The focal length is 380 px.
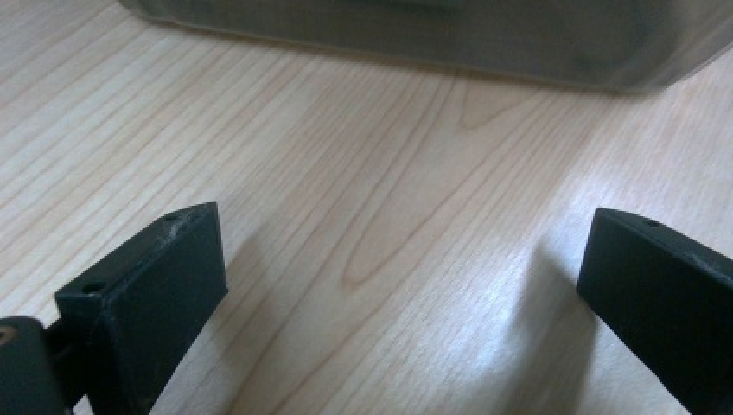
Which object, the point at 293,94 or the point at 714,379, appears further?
the point at 293,94

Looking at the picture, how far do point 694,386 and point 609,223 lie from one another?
0.03 meters

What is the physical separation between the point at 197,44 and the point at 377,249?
0.09 metres

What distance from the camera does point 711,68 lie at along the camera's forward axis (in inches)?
4.91

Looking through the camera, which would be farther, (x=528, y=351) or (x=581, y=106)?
(x=581, y=106)

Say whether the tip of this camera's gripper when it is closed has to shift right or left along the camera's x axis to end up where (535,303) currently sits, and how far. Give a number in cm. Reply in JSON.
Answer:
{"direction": "right", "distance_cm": 3.4}

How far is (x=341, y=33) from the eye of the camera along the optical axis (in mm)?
118

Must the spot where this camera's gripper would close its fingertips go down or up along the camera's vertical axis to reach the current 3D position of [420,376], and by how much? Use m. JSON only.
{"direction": "down", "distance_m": 0.033}

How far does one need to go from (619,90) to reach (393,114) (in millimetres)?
75

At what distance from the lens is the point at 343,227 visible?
0.337 feet

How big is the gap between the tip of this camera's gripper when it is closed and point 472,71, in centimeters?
5.9

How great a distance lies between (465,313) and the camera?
0.10 metres

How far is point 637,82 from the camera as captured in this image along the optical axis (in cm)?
11.0

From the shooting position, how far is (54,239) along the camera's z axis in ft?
0.33

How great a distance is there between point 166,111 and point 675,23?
14.1 centimetres

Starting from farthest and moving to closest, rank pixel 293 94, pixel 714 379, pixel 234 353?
pixel 293 94, pixel 234 353, pixel 714 379

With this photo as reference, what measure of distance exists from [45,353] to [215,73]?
95 millimetres

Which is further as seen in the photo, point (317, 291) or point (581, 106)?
point (581, 106)

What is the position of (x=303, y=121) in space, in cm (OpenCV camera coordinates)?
(-1.9, -2.6, 11.5)

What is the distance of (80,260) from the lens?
98 mm

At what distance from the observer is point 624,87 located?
0.11m

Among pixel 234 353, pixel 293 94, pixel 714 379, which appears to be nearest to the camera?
pixel 714 379

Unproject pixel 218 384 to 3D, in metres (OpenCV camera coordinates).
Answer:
(-0.035, 0.042, 0.088)

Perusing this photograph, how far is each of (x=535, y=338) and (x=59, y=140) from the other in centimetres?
14.5

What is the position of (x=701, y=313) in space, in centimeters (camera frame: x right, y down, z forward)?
(5.4, 1.7, 6.1)

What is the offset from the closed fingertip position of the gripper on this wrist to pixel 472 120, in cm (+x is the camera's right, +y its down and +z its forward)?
(2.3, -3.5, 0.3)

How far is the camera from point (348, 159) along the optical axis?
0.363 ft
